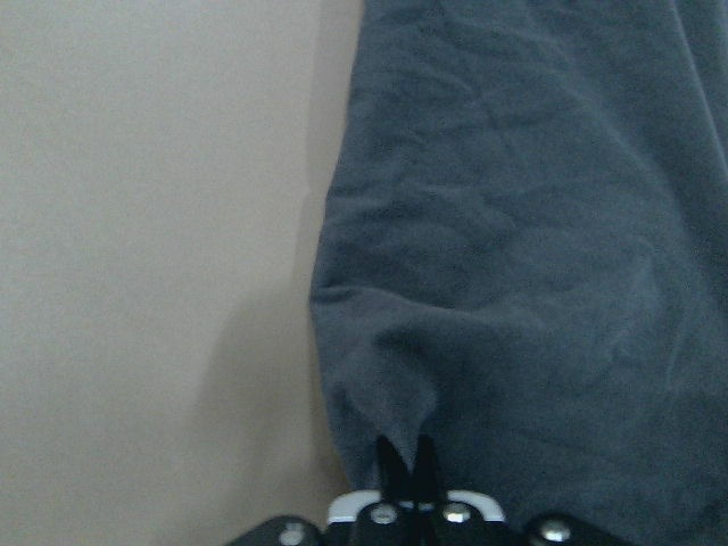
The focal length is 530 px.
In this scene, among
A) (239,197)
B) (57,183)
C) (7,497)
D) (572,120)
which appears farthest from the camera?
(572,120)

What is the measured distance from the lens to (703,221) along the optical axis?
0.762 feet

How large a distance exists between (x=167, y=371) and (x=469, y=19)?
6.88 inches

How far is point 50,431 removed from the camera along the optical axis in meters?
0.14

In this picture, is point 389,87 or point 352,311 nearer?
point 352,311

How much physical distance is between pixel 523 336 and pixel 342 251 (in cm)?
6.9

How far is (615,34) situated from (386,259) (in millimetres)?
159

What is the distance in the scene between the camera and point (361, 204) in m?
0.18

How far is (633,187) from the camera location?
0.741ft

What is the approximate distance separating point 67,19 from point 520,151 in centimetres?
16.3

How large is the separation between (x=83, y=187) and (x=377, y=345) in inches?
3.78

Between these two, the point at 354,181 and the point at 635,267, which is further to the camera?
the point at 635,267

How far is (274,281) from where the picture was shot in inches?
6.74

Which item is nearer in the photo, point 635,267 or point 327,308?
point 327,308

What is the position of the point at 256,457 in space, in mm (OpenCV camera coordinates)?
(-32, 54, 158)

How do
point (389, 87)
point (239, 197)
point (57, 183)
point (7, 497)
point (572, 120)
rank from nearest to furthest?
point (7, 497) → point (57, 183) → point (239, 197) → point (389, 87) → point (572, 120)

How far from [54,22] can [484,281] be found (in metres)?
0.16

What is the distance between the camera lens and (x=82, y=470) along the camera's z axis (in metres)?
0.14

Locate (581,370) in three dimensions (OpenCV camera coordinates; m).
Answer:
(0.079, 0.034, 0.194)

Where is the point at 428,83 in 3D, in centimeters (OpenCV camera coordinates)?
(2.4, -7.4, 20.2)

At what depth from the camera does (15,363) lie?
0.14 meters

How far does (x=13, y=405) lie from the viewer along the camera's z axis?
13.3 centimetres

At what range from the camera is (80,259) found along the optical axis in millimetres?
147
